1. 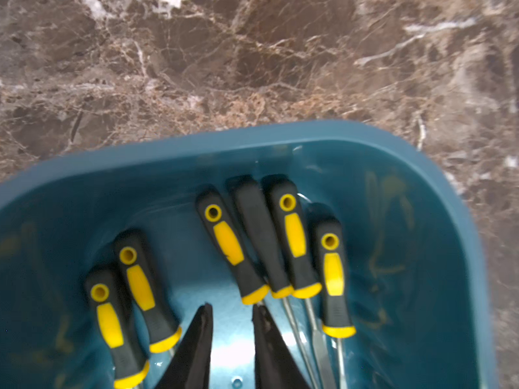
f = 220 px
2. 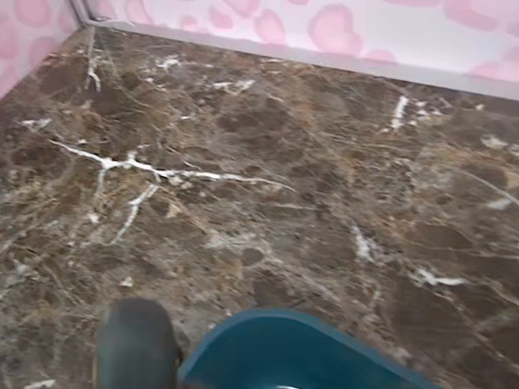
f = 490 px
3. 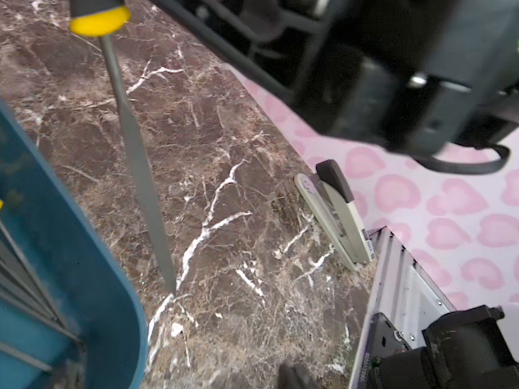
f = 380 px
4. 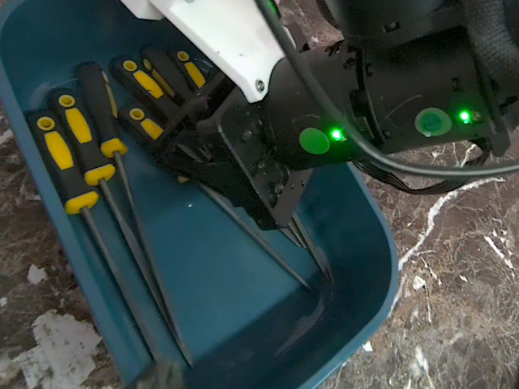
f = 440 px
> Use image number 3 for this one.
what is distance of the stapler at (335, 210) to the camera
Around 60.1 cm.
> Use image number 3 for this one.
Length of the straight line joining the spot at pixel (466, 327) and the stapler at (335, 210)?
I'd say 22.7 cm.
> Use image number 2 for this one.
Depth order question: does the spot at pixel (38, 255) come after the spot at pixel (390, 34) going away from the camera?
nope
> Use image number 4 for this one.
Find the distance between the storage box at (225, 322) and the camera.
It's roughly 28.6 cm from the lens.
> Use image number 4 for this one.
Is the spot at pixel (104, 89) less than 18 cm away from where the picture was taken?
nope
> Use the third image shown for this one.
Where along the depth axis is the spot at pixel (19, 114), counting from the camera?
It's roughly 30.6 cm from the lens.
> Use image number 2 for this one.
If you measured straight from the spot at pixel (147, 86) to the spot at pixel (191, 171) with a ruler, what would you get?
Somewhere around 15.5 cm.
